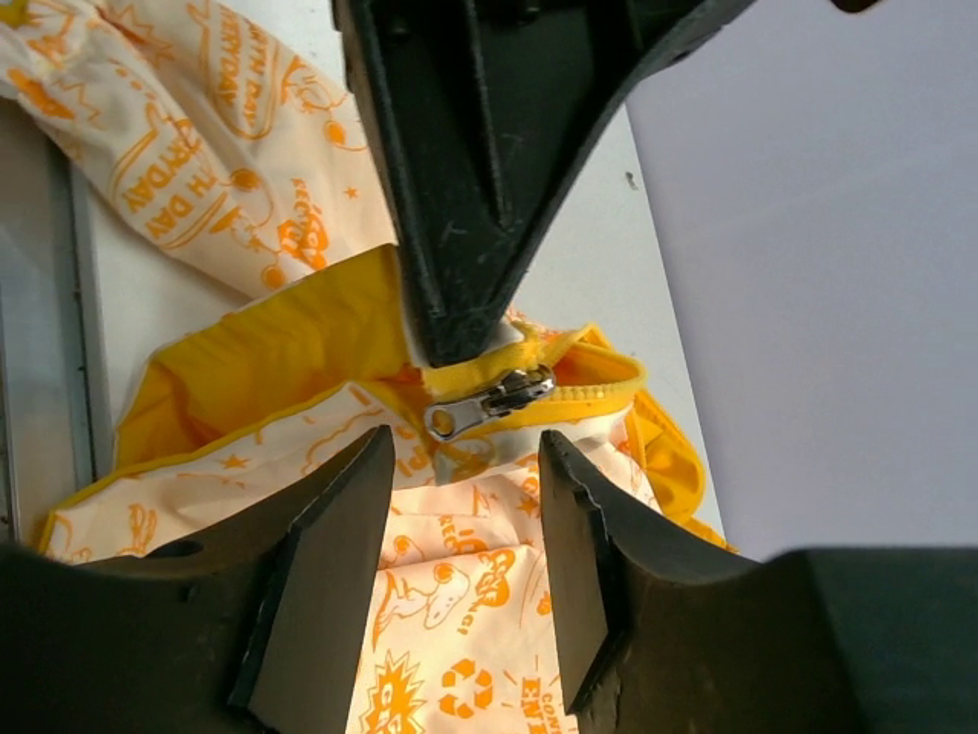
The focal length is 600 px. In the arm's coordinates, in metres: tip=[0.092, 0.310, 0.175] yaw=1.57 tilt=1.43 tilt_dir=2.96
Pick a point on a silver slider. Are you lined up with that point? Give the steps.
Silver slider: pixel (492, 402)
Where the gripper would land, going straight down: (453, 445)
Gap right in the image ≈ 0.001 m
Gap up in the image ≈ 0.009 m
Image right, in the arm's axes = (cos(yaw), sin(yaw)) = (cos(1.57), sin(1.57)) = (0.001, 1.000)
Image up, in the arm's axes = (-sin(yaw), cos(yaw)) = (-1.000, 0.001)
Move = gap right * image right + gap up * image up = 0.001 * (0.001, 1.000) + 0.009 * (-1.000, 0.001) = (-0.009, 0.001) m
New position = tip + move = (0.092, 0.310) + (-0.009, 0.001) = (0.083, 0.311) m
Distance to move = sqrt((-0.009)^2 + 0.001^2) = 0.009 m
Lined up (within 0.02 m)? 0.009 < 0.02, so yes
